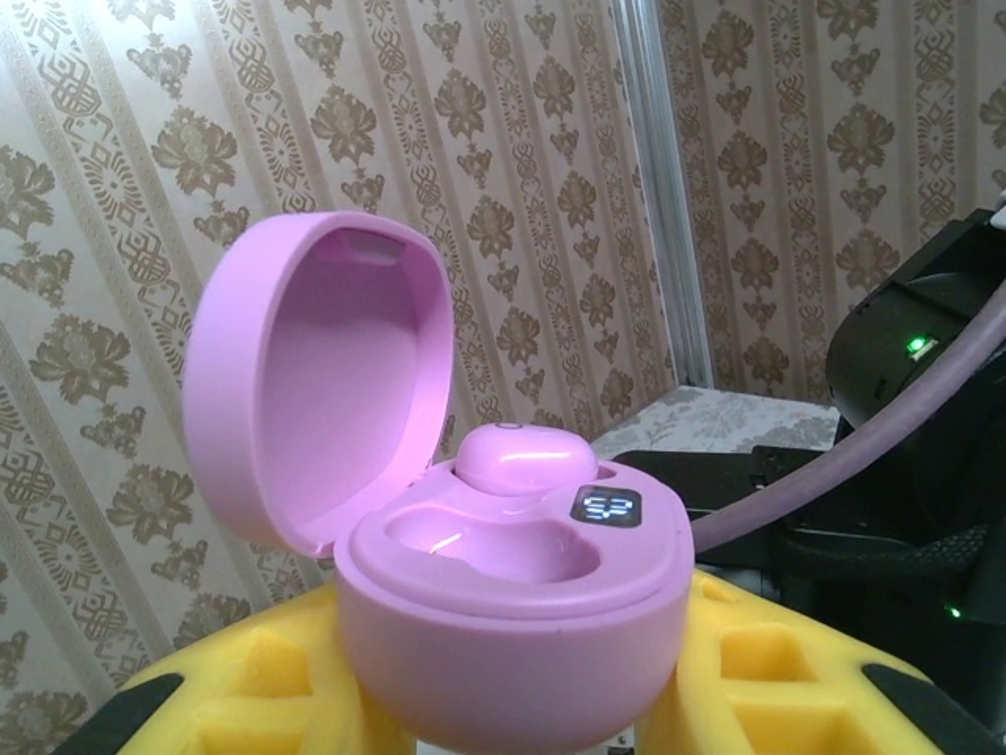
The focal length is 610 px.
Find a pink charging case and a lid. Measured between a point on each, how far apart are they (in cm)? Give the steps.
Pink charging case: at (543, 640), depth: about 5.2 cm
Lid: at (316, 381), depth: about 8.5 cm
Offset in the image plane: about 3.7 cm
Depth offset = 8.5 - 5.2 = 3.3 cm
Total distance = sqrt(offset in the image plane^2 + depth offset^2) = sqrt(3.7^2 + 3.3^2) = 5.0 cm
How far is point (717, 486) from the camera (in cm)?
18.4
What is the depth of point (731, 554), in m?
0.17
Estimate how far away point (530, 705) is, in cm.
5.5
